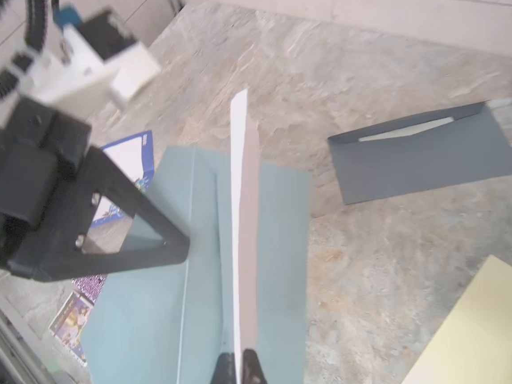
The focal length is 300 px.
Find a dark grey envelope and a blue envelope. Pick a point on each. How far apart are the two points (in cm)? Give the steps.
Dark grey envelope: pixel (463, 151), depth: about 41.2 cm
Blue envelope: pixel (157, 333), depth: about 18.1 cm
Difference across the image: about 38.6 cm
Depth difference = 41.2 - 18.1 = 23.1 cm
Total distance = sqrt(difference across the image^2 + depth difference^2) = sqrt(38.6^2 + 23.1^2) = 45.0 cm
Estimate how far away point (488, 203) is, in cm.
37.6
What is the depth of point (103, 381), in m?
0.17
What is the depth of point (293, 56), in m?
0.57
